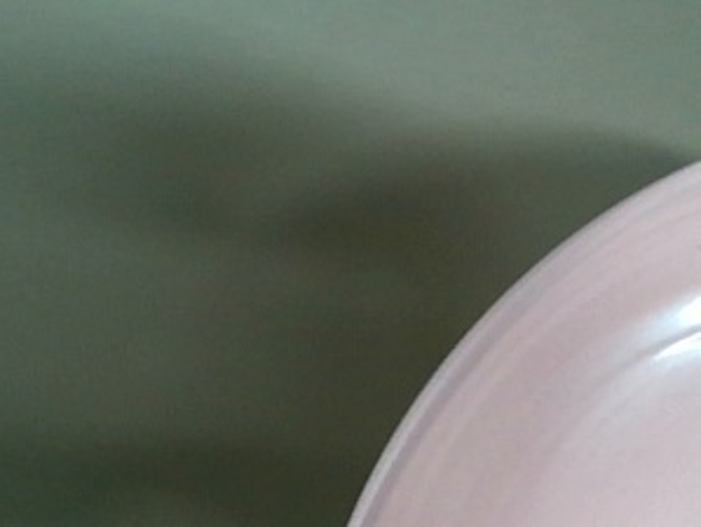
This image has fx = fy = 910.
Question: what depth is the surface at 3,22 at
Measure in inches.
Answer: About 10in.

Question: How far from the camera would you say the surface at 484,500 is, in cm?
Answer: About 16cm.

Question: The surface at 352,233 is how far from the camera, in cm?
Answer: About 28cm.

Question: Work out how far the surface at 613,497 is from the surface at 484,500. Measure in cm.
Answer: About 3cm.

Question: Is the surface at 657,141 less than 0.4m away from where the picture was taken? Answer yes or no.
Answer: Yes.

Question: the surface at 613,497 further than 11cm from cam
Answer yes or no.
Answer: Yes.

